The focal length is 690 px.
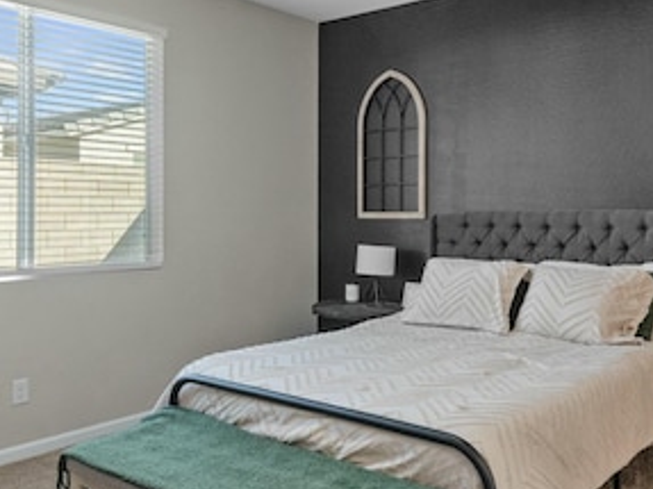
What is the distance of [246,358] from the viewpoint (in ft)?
9.99

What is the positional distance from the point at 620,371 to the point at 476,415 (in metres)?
0.98

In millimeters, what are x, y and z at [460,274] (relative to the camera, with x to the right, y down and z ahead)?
(770, 172, 3870)

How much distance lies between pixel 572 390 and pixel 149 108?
10.0ft

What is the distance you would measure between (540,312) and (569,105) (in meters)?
1.34

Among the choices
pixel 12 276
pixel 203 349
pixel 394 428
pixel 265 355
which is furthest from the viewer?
pixel 203 349

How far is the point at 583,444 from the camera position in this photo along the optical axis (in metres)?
2.33

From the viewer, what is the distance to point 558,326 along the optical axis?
334 centimetres

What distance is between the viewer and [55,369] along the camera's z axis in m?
3.85

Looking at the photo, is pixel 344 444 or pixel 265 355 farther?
pixel 265 355

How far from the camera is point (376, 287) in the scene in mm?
4906

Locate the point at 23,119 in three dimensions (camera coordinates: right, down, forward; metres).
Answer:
(-1.57, -0.65, 3.79)

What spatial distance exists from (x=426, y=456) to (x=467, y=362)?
90 cm

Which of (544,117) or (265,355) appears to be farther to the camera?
(544,117)

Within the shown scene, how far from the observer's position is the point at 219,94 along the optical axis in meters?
4.63

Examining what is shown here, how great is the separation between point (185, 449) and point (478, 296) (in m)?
1.92

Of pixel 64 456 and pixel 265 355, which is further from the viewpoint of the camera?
pixel 265 355

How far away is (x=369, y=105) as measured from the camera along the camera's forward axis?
504 cm

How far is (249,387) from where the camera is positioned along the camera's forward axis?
2.57 meters

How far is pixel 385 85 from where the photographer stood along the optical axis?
4.94 m

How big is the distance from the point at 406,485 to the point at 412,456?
0.35 ft

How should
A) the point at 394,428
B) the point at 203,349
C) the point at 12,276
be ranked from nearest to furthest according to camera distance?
the point at 394,428 → the point at 12,276 → the point at 203,349

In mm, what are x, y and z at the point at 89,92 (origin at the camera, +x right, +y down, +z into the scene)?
(-1326, -859, 4067)
